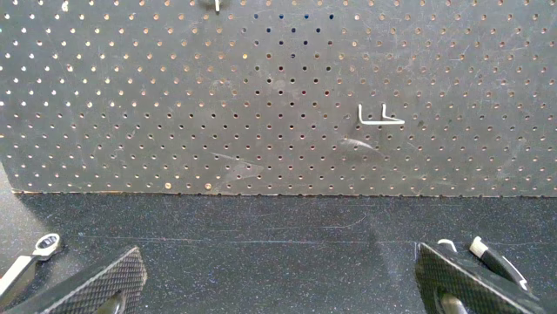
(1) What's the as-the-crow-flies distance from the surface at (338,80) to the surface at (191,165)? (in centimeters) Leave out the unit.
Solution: 20.2
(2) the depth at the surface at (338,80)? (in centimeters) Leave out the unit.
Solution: 31.1
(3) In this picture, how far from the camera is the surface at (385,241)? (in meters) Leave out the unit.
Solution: 0.300
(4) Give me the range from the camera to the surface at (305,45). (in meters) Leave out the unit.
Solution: 0.298
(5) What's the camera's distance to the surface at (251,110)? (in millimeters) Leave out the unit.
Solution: 325
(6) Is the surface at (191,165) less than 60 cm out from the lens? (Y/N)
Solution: Y
